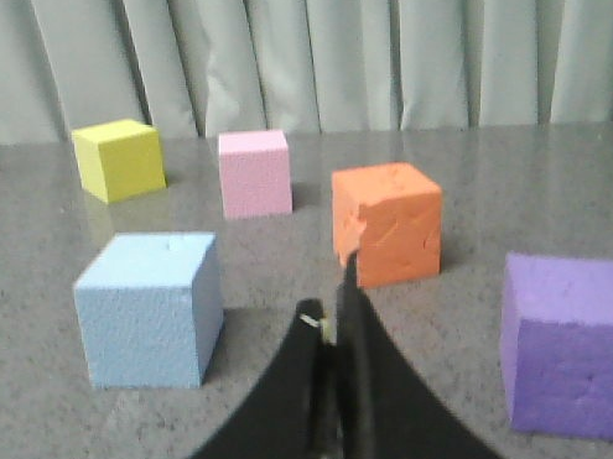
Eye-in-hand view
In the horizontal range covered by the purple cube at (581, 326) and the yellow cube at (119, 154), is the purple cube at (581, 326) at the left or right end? right
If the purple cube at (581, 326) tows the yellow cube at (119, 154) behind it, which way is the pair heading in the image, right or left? right
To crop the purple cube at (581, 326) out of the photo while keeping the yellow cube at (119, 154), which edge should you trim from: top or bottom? bottom
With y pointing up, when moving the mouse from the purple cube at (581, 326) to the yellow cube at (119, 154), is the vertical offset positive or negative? positive
